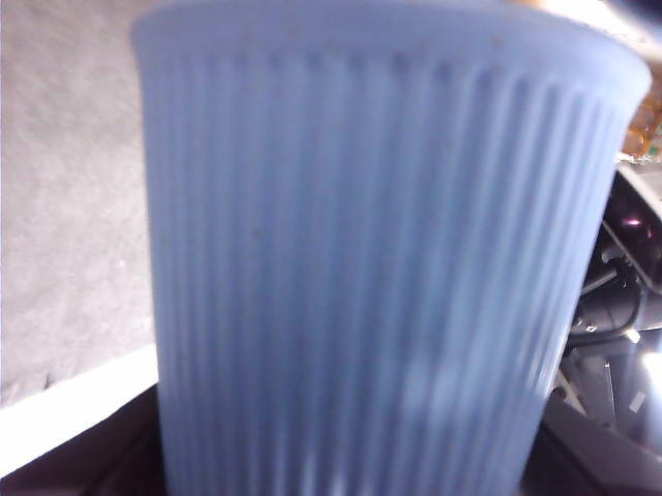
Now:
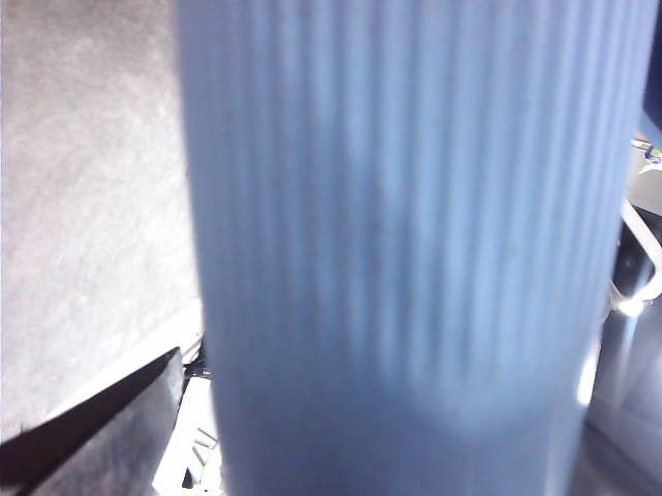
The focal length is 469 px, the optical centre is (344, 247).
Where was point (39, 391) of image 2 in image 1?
[68, 348]
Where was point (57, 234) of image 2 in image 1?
[108, 189]
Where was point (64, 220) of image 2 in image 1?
[116, 178]
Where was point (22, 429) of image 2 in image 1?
[45, 383]
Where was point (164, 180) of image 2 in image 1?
hidden
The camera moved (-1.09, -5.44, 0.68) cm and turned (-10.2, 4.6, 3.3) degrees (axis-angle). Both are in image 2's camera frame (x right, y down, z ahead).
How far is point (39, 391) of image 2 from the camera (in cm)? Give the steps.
Same point in image 1: (68, 348)
Lens distortion: small
With the camera's turn undone = (68, 348) rotated by (10.2, -4.6, -3.3) degrees = (27, 283)
Parallax in y = 283 - 391 = -108 px
Pixels from centre = 283 - 247 = 36 px
Depth = (focal length * move down - pixels from centre * move ahead) / parallax = (469 * (-5.44) - 36 * 0.68) / (-108) = (-2551.36 - 24.48) / (-108) = -2575.84 / (-108) = 23.9 cm
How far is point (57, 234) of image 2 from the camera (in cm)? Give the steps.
Same point in image 1: (108, 189)
Lens distortion: small
With the camera's turn undone = (108, 189) rotated by (10.2, -4.6, -3.3) degrees = (43, 113)
Parallax in y = 113 - 234 = -121 px
Pixels from centre = 113 - 247 = -134 px
Depth = (focal length * move down - pixels from centre * move ahead) / parallax = (469 * (-5.44) - (-134) * 0.68) / (-121) = (-2551.36 - (-91.12)) / (-121) = -2460.24 / (-121) = 20.3 cm
